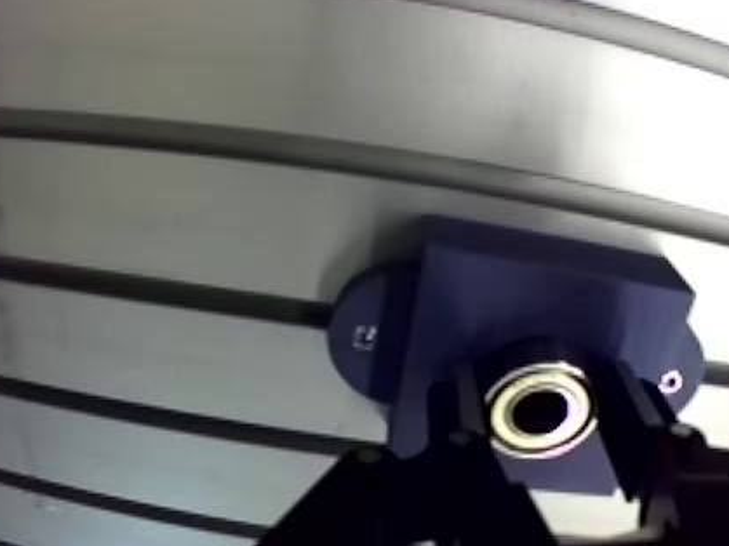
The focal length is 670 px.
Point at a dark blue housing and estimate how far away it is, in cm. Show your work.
Pixel: (561, 310)
Opposite edges: (329, 350), (692, 291)
Size in the image = √((692 - 329)² + (350 - 291)²) = 368 px
True size ≈ 10.6 cm
Distance from the camera = focal length × true size / size in the image = 670 × 10.6 / 368 = 19.3 cm
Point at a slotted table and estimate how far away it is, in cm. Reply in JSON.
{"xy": [127, 218], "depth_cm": 18.5}
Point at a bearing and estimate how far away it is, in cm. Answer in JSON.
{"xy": [543, 411], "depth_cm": 18.2}
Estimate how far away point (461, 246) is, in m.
0.172
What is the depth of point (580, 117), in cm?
17.3
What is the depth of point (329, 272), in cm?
19.5
